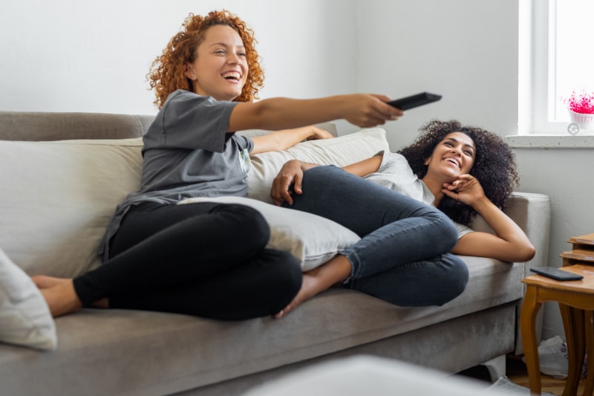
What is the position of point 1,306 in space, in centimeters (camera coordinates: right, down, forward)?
(-49, 18, 106)

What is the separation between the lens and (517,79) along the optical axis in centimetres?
254

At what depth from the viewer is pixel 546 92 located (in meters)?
2.57

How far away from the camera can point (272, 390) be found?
405 millimetres

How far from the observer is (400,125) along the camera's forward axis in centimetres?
300

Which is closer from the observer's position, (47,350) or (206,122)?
(47,350)

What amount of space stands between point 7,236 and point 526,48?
208cm

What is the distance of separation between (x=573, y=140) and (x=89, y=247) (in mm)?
1760

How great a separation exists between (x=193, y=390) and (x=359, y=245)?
534 millimetres

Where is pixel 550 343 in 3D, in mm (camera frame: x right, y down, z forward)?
(901, 517, 2240)

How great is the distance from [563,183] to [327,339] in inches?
54.2

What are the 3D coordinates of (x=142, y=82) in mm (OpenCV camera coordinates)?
(-565, -422, 2311)

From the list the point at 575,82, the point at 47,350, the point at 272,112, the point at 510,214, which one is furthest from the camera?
the point at 575,82

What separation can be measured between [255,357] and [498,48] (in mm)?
1831

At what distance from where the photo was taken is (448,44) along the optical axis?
2793 mm

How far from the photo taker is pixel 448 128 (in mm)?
2359

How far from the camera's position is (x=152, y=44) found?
234 centimetres

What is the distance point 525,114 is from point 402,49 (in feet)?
2.30

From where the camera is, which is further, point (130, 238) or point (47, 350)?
point (130, 238)

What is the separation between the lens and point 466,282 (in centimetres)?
170

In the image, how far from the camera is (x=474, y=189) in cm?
215

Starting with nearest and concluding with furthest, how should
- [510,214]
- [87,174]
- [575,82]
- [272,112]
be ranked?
[272,112] → [87,174] → [510,214] → [575,82]

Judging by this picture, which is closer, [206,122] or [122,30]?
[206,122]
